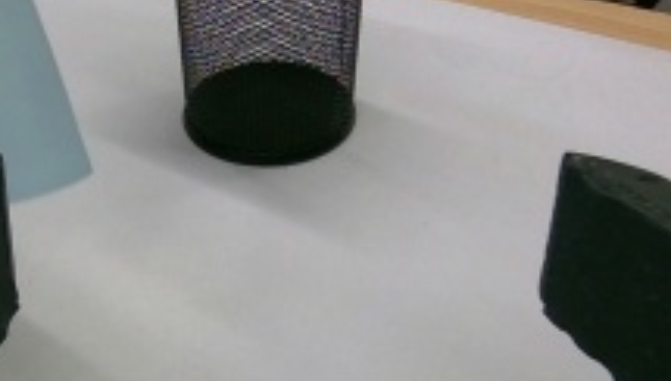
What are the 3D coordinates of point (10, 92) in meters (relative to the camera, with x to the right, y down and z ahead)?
(-0.078, -0.023, 0.152)

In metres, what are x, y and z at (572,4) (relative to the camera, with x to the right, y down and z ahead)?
(0.158, -0.127, 0.484)

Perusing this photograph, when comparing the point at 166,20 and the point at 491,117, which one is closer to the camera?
the point at 491,117

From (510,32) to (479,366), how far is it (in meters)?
0.238

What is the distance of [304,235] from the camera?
0.268 meters

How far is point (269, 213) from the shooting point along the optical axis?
27.7cm

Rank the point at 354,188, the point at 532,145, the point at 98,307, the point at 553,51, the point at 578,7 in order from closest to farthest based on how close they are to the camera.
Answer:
1. the point at 98,307
2. the point at 354,188
3. the point at 532,145
4. the point at 553,51
5. the point at 578,7

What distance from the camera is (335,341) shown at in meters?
0.230

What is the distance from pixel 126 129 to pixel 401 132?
0.429 feet

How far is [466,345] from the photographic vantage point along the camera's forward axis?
0.233m

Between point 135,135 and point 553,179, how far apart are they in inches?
7.34

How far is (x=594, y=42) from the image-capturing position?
398 mm

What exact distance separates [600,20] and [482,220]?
0.250m

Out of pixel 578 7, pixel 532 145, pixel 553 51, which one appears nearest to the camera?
pixel 532 145

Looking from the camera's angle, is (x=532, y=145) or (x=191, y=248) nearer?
(x=191, y=248)

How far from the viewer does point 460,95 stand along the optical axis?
1.157ft

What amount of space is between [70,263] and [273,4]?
4.92 inches

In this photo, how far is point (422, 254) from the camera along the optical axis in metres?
0.264

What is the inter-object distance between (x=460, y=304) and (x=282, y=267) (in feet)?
0.207

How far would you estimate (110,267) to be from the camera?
9.75 inches

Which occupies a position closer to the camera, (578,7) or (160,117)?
(160,117)

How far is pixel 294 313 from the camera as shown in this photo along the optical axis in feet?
0.780

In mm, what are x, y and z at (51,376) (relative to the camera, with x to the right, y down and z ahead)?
(-91, 60, 210)
